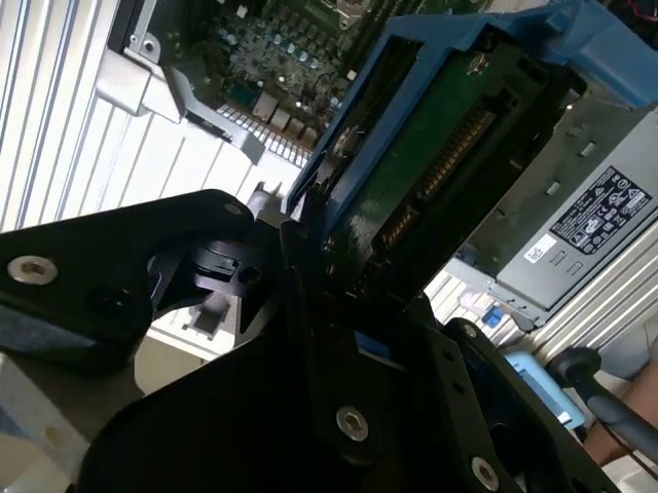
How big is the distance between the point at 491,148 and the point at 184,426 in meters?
0.083

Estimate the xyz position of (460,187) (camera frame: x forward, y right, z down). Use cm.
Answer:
(9.7, 3.2, -1.4)

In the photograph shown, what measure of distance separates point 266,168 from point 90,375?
255mm

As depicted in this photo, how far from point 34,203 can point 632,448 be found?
2.810 ft

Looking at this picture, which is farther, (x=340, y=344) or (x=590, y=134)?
(x=590, y=134)

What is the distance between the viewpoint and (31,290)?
6.4cm

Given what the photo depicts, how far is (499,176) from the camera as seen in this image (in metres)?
0.096

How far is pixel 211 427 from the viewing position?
0.207ft

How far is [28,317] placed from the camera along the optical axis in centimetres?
6.1

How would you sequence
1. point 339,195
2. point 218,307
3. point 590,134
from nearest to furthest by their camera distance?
point 339,195
point 590,134
point 218,307

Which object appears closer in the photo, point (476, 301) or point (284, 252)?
point (284, 252)

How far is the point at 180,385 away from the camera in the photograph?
0.220 feet

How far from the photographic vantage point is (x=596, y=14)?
7.5 cm

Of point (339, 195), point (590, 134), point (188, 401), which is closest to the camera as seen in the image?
point (188, 401)

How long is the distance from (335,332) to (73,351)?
4.7 centimetres

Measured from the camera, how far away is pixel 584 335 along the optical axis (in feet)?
1.933

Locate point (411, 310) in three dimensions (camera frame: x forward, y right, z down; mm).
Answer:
(118, 25, 19)

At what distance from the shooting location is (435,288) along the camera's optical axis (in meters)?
0.549

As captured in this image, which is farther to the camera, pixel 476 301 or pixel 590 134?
pixel 476 301

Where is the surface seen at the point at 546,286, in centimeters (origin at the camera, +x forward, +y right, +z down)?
(35.7, 19.4, 3.7)

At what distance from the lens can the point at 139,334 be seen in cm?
6.8

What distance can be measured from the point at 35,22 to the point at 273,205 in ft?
1.018

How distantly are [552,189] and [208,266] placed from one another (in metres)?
0.324
